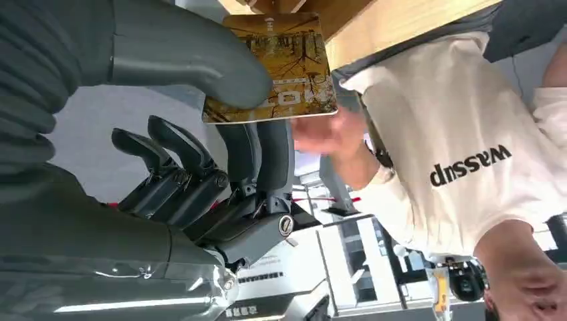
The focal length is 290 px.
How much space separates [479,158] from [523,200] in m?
0.108

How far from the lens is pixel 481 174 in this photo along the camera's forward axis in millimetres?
560

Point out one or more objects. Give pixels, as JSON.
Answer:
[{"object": "yellow-brown printed card", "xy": [287, 60]}]

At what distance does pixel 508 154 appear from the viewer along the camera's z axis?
54.5 centimetres

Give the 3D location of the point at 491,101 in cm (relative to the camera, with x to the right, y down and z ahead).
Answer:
(41.6, -12.3, 57.4)

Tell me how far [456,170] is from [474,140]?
0.220 feet

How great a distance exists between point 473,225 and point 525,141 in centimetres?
18.5

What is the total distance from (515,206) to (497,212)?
31 millimetres

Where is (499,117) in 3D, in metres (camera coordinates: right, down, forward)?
(0.423, -0.089, 0.561)

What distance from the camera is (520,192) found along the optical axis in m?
0.539

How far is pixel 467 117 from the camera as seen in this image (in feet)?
1.907

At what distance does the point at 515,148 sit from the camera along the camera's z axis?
1.781 feet

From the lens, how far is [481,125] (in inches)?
22.47

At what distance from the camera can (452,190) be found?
58.3cm

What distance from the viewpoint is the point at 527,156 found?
537mm
